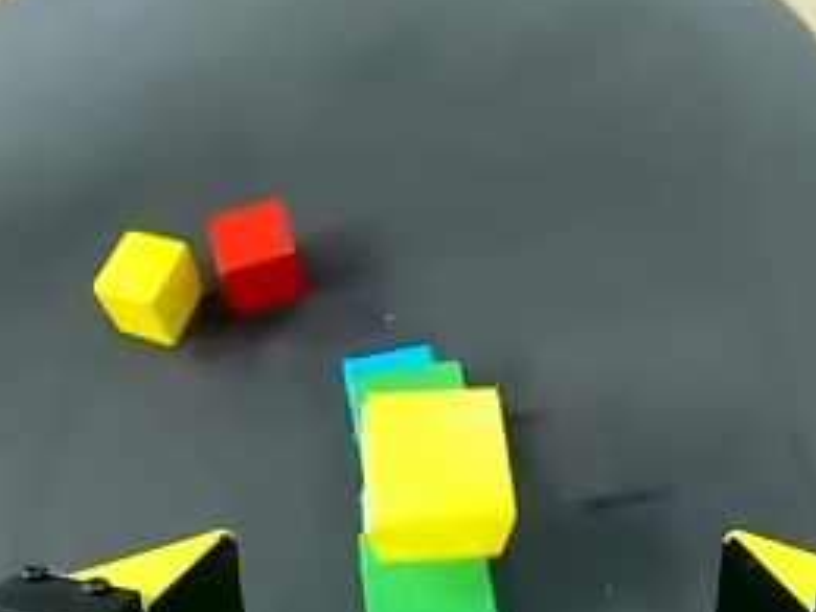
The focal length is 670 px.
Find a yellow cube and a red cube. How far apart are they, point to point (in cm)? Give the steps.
Yellow cube: at (437, 459), depth ≈ 13.2 cm
Red cube: at (255, 255), depth ≈ 23.6 cm
Gap in the image plane ≈ 9.4 cm
Depth gap = 23.6 - 13.2 = 10.4 cm
Straight-line distance = √(gap in the image plane² + depth gap²) = √(9.4² + 10.4²) = 14.0 cm
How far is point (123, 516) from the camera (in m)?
0.199
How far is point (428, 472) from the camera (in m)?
0.130
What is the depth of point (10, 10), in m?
0.395
